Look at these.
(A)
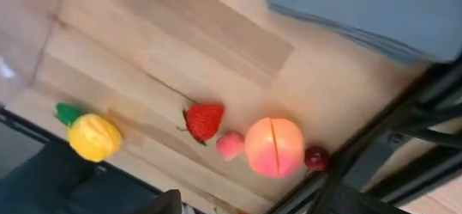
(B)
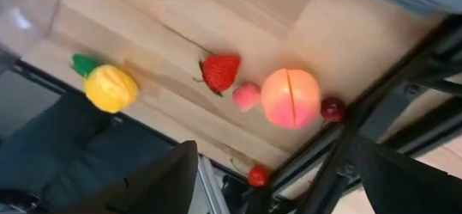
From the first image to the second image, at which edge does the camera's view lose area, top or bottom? top
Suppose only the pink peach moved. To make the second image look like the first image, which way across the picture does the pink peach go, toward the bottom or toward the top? toward the bottom
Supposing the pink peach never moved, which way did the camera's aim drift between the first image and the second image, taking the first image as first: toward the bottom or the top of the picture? the bottom
